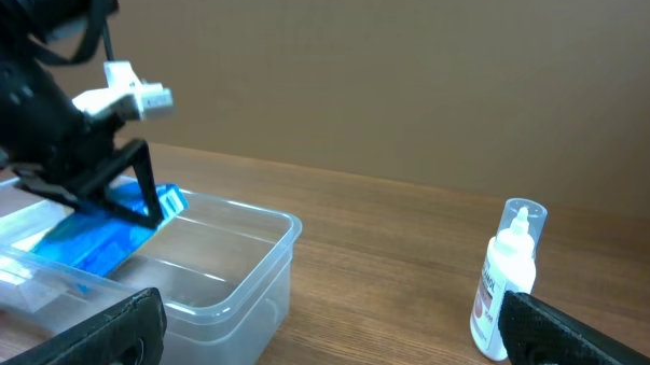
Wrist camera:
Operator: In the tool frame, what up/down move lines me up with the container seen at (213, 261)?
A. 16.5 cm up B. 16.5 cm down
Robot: B.
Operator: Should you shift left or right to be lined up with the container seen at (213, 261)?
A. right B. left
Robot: B.
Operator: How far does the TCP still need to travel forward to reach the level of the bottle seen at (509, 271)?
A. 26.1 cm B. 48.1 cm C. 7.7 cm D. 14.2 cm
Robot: D.
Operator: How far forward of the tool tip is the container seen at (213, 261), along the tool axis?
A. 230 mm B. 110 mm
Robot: A.
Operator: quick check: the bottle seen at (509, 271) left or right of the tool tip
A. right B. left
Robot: A.
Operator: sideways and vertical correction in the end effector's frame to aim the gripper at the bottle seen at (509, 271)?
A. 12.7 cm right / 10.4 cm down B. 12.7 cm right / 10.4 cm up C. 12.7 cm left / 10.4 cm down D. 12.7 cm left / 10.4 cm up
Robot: A.
